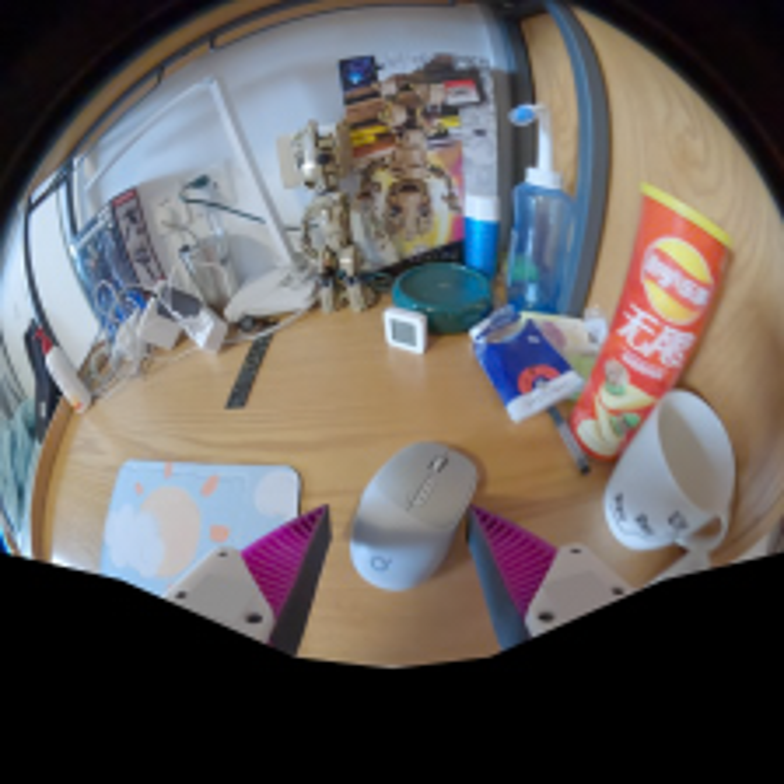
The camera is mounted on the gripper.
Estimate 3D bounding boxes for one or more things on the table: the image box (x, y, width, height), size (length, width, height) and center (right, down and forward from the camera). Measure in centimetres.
- gray computer mouse: [350, 441, 126, 151], [9.7, 5.6, 4.6], [1.4, 8.0, 18.1] cm

